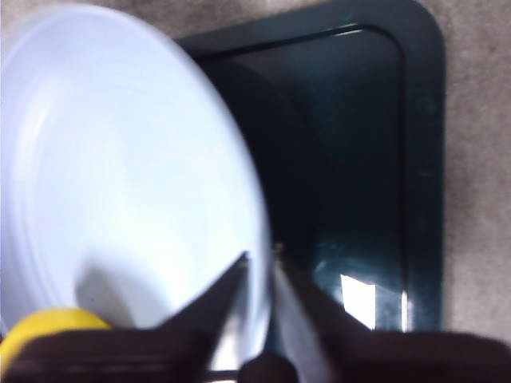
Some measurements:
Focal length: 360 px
You're looking through the wrist camera. How would you move to aim straight at the black tray seen at (359, 159) in cm? Digits only. Count right and up as positive.
[+4, +3]

Side of the light blue plate seen at (120, 159) with respect to the end effector: left or right?
left

What distance separates the light blue plate seen at (120, 159) from the camera in cm? Digits only.
19

What horizontal-and-vertical displacement aligns the gripper with the yellow lemon seen at (48, 327) in cm? Digits only. Use signs: + is right and up.
[-9, -4]

What's the approach distance from the fingertips to the black tray seen at (359, 159) in cm? Digits only.
3

